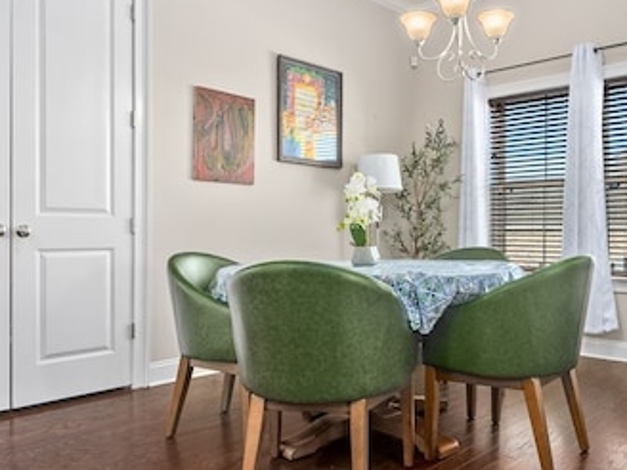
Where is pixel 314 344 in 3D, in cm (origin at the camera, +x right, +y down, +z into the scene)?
(1, 35, 184)

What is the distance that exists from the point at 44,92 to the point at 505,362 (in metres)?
2.85

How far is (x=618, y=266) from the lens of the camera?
396cm

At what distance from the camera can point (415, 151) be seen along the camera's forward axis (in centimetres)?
520

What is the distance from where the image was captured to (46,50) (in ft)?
11.2

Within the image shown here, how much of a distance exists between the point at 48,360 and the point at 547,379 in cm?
269

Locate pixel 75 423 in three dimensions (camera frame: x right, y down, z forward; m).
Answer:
(-1.15, 0.93, 3.09)

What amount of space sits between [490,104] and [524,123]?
377 mm

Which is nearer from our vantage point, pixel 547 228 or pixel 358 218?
pixel 358 218

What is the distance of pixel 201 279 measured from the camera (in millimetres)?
3058

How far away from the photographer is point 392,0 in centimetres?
518

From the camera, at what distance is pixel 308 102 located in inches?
180

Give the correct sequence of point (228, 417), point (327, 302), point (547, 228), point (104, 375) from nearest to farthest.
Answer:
point (327, 302) < point (228, 417) < point (104, 375) < point (547, 228)

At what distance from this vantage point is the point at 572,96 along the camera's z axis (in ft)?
13.2

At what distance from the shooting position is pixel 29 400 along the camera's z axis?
337 cm

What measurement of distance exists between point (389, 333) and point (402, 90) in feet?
12.7

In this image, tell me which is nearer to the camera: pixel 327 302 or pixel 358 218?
pixel 327 302

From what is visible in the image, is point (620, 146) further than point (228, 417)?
Yes

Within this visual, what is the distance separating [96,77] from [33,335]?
150 cm

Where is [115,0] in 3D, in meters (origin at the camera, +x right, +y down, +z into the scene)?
(-1.15, -1.41, 3.65)

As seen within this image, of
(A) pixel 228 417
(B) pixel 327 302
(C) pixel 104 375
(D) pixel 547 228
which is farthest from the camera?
(D) pixel 547 228

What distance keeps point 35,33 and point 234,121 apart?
1.26 metres

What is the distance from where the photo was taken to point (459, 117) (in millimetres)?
4969
